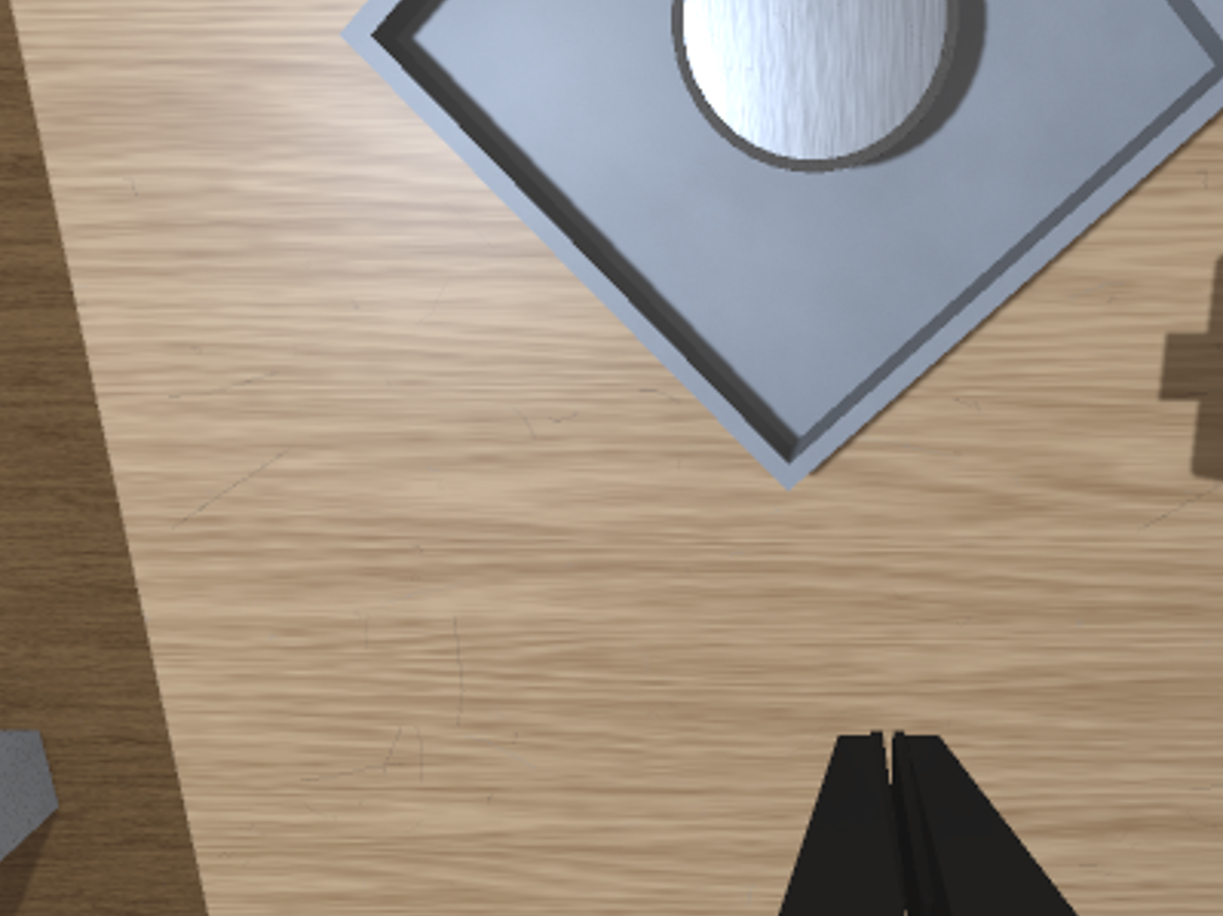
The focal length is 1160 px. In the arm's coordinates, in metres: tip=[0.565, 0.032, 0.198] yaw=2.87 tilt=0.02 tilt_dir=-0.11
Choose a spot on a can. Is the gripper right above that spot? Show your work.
Can: pixel (813, 44)
Going straight down, the gripper lands at: (836, 306)
Gap right in the image ≈ -0.007 m
Gap up in the image ≈ 0.082 m
Image right, in the arm's axes = (cos(yaw), sin(yaw)) = (cos(2.87), sin(2.87)) = (-0.963, 0.268)
Image up, in the arm's axes = (-sin(yaw), cos(yaw)) = (-0.268, -0.963)
Move = gap right · image right + gap up · image up = -0.007 · (-0.963, 0.268) + 0.082 · (-0.268, -0.963) = (-0.015, -0.081) m
Goal = tip + move = (0.565, 0.032) + (-0.015, -0.081) = (0.550, -0.049) m
Distance to move = √((-0.015)² + (-0.081)²) = 0.082 m
Lined up (within 0.02 m)? 0.082 ≥ 0.02, so no
